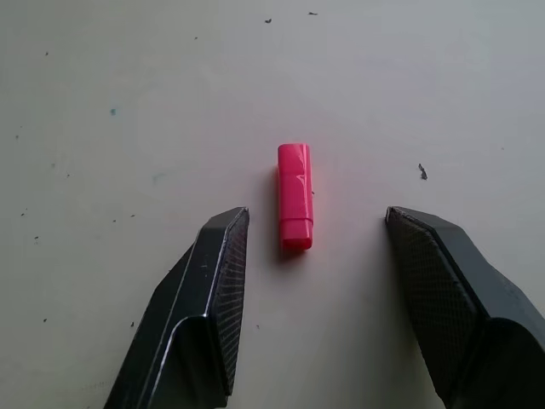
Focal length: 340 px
In this image, the depth of point column 195, row 244 is roughly 7.5 cm.
Going straight from point column 354, row 377 to point column 195, row 244 covers 5.3 cm.
The distance from the camera to point column 418, row 320 is 7.9 cm.
Point column 354, row 377 is at a depth of 8.5 cm.
The distance from the camera to point column 318, row 391 is 8.4 cm.
In camera coordinates, point column 348, row 196 has a depth of 10.9 cm.
